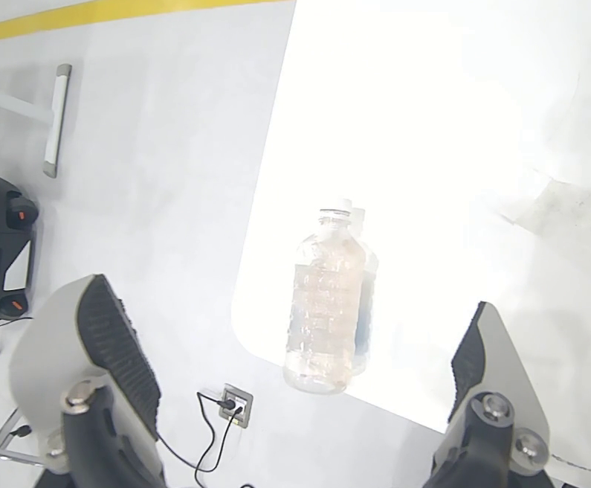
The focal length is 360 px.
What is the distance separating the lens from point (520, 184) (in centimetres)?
30.5

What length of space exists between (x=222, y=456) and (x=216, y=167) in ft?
3.183

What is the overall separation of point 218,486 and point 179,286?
701mm

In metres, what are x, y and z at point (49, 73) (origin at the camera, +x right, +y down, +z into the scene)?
(-1.106, -0.768, 1.636)

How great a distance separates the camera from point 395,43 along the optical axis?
0.360 meters

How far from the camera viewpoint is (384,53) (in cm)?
36.4

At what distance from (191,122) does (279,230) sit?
3.337ft

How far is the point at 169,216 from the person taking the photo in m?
1.283

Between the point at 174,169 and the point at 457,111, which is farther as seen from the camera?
the point at 174,169

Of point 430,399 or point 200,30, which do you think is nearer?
point 430,399

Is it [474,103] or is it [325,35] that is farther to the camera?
[325,35]

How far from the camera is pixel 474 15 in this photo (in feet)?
1.084

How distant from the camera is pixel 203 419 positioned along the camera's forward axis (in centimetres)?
116.2

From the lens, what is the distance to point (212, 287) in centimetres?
118.5

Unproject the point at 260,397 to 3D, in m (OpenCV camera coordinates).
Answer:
(-0.111, 0.484, 1.079)

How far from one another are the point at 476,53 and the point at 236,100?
985 mm

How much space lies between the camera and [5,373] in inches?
65.54
